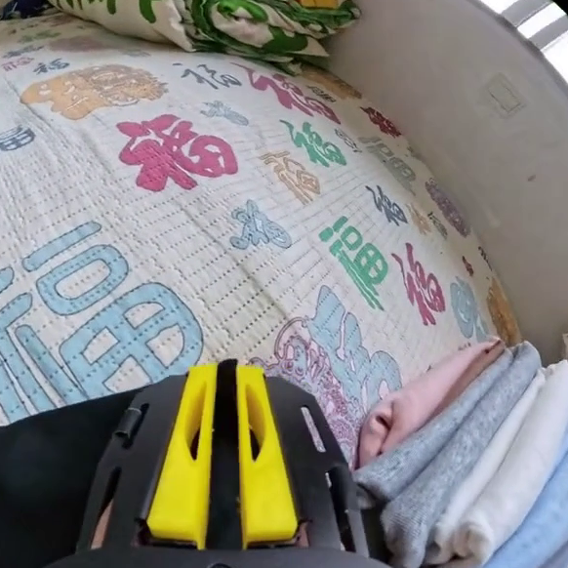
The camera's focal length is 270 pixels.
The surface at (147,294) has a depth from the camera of 0.254 m.
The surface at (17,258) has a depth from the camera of 0.197 m.
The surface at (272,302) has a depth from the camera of 0.329 m.
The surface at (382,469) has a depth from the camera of 0.180 m.
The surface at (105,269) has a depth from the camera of 0.242 m.
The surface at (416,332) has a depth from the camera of 0.474 m.
